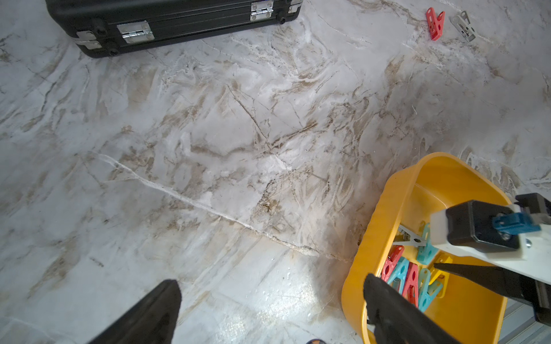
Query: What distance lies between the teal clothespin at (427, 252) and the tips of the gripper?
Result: 0.289 m
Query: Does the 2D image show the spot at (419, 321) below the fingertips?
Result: yes
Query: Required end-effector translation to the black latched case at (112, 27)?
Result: 0.175 m to the left, then 0.129 m up, then 0.194 m forward
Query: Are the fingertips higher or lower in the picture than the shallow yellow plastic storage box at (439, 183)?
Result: lower
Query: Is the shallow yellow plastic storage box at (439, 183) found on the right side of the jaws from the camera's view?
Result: yes
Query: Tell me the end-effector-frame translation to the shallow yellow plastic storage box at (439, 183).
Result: 0.246 m to the right, then 0.049 m down, then 0.189 m forward
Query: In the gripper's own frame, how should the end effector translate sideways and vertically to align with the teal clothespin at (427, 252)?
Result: 0.221 m to the right, then 0.126 m down
